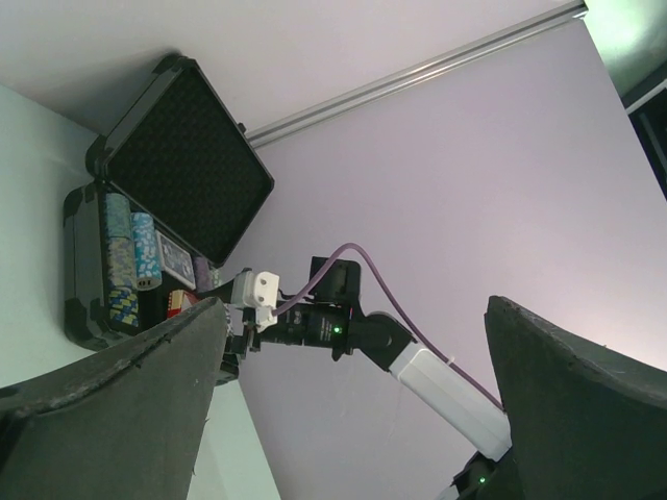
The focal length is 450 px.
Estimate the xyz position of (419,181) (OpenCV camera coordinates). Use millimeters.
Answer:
(179, -141, 918)

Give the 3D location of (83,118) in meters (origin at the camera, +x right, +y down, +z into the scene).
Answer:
(-0.369, -0.196, 0.682)

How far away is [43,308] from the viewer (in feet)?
1.565

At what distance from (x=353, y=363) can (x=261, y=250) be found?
0.991ft

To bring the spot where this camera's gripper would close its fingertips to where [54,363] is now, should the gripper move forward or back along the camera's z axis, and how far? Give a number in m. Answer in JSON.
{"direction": "forward", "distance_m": 0.314}

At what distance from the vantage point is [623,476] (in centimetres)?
6.9

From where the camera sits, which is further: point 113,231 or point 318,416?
point 318,416

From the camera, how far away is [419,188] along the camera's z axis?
916 mm

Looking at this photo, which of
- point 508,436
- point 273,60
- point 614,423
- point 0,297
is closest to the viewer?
point 614,423

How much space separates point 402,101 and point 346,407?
25.29 inches

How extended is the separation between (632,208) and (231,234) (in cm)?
78.9

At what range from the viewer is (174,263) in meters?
0.680

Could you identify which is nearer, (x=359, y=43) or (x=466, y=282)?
(x=359, y=43)

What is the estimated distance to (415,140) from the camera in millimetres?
926

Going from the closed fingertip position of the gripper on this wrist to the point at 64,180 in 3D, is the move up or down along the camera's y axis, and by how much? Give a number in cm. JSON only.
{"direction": "up", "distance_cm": 10.8}

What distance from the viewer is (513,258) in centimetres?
87.7

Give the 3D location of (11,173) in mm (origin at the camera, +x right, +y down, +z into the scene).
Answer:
(-354, -85, 511)

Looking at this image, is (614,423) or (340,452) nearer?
(614,423)

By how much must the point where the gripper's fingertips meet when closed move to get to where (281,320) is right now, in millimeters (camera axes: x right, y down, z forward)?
(-71, 71, 422)

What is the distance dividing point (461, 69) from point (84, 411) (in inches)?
39.08

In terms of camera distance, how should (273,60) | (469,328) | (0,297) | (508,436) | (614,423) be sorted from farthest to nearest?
(469,328) > (273,60) > (508,436) > (0,297) > (614,423)

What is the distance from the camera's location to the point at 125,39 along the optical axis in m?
0.573

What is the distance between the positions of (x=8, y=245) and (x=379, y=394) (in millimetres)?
664

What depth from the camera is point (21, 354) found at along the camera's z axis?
1.410 feet

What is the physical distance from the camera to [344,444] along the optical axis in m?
0.890

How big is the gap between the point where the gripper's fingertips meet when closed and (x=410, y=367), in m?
0.441

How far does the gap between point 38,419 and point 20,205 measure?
53.5 cm
